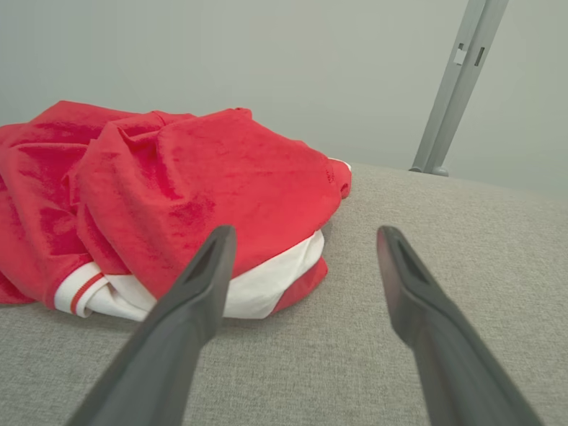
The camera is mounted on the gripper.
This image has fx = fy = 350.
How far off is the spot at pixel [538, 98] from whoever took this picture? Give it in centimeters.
About 70.5 centimeters from the camera.
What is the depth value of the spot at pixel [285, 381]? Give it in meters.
It's 0.198 meters away.
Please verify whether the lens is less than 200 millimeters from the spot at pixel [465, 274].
No.
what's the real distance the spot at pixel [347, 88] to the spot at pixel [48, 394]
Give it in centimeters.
roughly 68.1 centimeters
